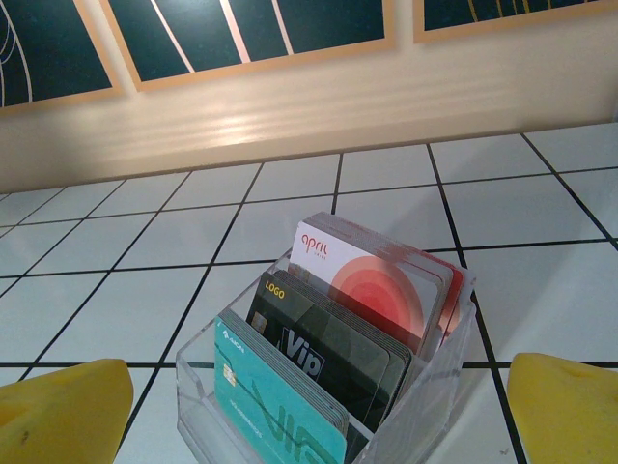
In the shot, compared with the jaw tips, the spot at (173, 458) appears lower.
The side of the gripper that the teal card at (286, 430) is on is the left.
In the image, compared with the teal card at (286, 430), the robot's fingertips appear higher.
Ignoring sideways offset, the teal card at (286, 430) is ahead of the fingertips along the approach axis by 3.7 cm.
